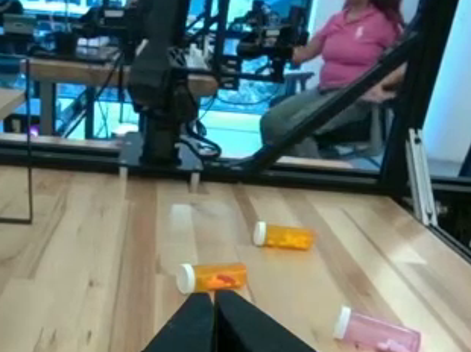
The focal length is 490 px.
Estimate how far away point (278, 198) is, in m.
0.722
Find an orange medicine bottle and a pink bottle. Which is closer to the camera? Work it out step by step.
Orange medicine bottle: pixel (271, 235), depth ≈ 56.3 cm
Pink bottle: pixel (392, 339), depth ≈ 39.8 cm
Compare the depths: 39.8 < 56.3
Answer: pink bottle
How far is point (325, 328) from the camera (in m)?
0.425
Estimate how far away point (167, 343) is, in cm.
7.8
